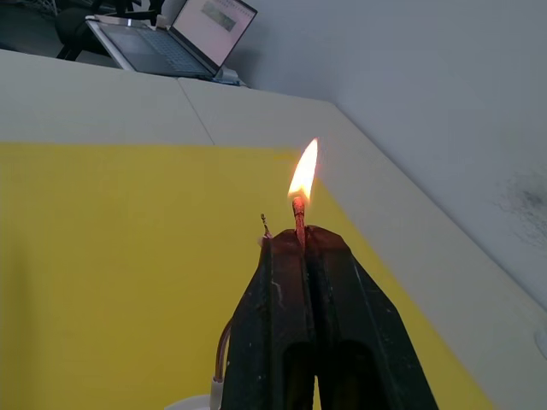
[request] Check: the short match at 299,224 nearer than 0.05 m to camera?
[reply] no
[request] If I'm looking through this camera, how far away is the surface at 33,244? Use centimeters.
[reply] About 23.8 cm from the camera.
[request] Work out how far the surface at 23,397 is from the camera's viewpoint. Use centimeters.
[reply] 17.6 cm.
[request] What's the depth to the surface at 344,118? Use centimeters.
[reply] 74.2 cm.
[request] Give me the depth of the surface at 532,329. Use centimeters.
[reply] 42.7 cm, roughly.
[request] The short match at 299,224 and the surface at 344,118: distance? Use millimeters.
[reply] The distance is about 694 mm.
